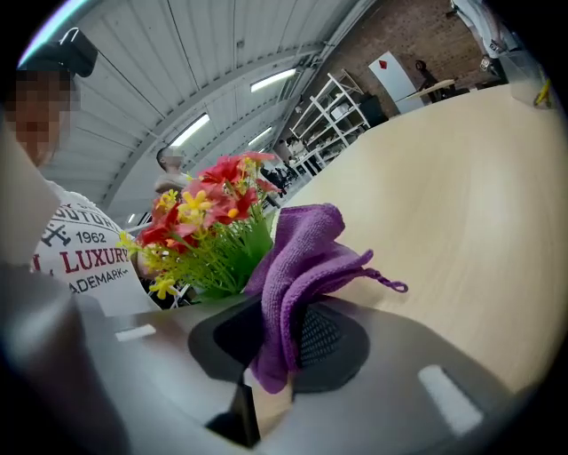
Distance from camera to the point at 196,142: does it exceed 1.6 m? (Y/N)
Y.
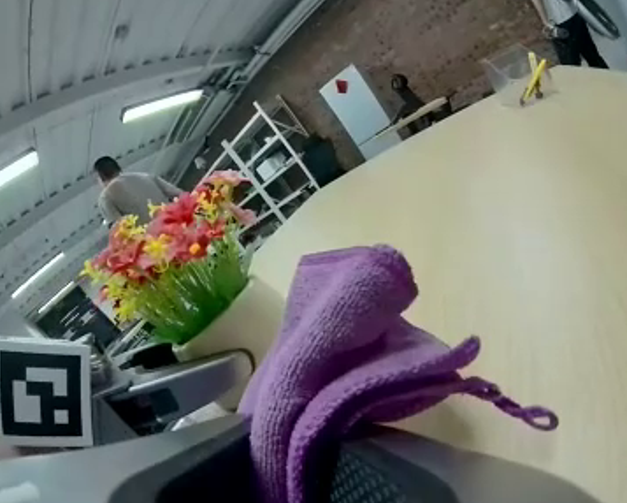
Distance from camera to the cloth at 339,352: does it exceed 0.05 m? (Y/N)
Y.
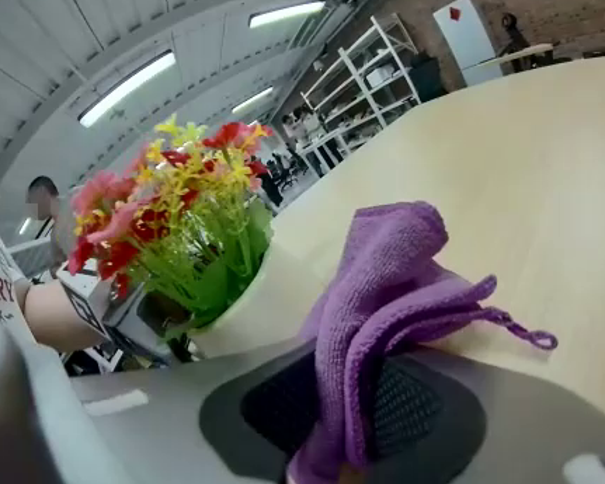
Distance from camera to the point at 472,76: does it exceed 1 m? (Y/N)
Y.
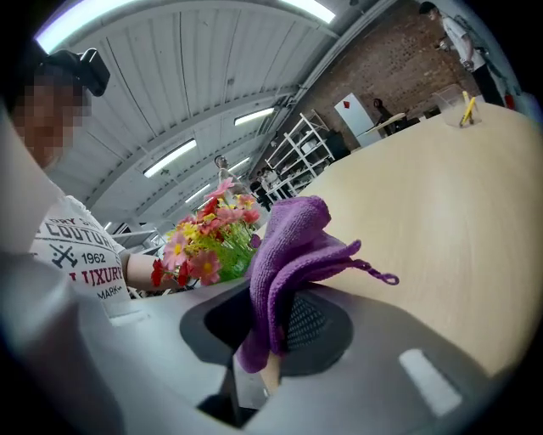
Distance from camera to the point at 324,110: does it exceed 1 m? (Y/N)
Y.
